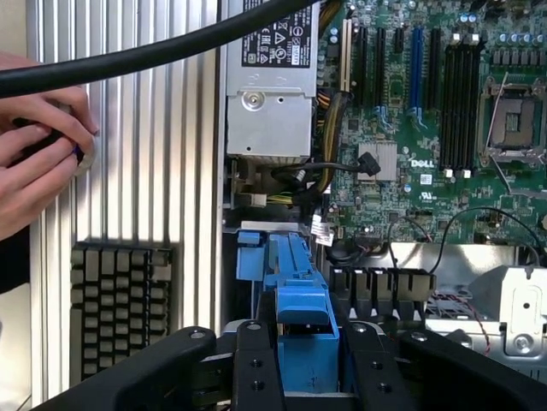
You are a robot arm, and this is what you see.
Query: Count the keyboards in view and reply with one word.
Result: One
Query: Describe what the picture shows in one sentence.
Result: A black gripper reaches over blue plastic parts inside an open computer with a green circuit board, while a person's hands and a keyboard are on the ridged metallic surface to the left.
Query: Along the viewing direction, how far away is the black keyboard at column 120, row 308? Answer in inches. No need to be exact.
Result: Close to 16 inches.
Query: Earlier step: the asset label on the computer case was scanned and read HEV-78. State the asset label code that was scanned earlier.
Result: HEV-78
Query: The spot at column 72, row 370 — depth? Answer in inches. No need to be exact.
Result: Close to 16 inches.
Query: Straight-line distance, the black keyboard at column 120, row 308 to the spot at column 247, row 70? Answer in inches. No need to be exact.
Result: Close to 12 inches.
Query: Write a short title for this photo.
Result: Robot gripper over an open computer
